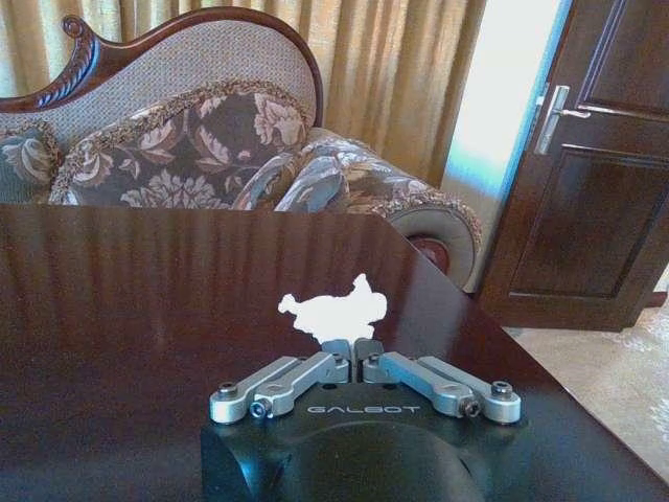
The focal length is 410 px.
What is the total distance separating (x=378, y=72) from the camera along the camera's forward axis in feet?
6.956

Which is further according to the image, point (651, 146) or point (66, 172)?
point (651, 146)

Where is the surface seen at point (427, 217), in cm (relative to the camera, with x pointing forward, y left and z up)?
(85.8, -20.3, 7.6)

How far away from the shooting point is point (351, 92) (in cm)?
213.0

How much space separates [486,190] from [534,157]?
0.792 ft

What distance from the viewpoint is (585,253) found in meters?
1.690

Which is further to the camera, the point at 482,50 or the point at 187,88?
the point at 482,50

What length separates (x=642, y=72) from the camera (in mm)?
1386

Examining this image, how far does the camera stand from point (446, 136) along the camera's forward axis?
231.5cm

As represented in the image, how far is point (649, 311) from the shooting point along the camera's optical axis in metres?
2.148

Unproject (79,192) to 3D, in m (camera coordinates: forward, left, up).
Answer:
(1.127, 0.696, 0.168)

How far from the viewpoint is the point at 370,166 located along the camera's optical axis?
3.496ft

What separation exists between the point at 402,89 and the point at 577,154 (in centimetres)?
101.2

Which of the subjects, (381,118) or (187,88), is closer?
(187,88)

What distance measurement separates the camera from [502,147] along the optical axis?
1601 millimetres

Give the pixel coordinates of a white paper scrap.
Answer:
(332, 310)

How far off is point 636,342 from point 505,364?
209.1cm

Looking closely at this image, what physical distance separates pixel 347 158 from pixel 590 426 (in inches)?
39.50
